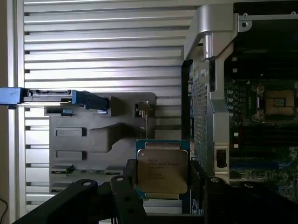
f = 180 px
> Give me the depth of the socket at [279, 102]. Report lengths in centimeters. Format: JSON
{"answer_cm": 33.5}
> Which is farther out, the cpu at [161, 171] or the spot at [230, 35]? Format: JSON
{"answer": "spot at [230, 35]"}
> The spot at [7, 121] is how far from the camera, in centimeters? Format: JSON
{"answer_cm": 39.3}
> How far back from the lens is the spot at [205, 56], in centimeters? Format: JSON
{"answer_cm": 20.9}
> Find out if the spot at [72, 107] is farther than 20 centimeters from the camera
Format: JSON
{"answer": true}
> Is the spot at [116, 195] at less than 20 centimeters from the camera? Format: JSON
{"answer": true}
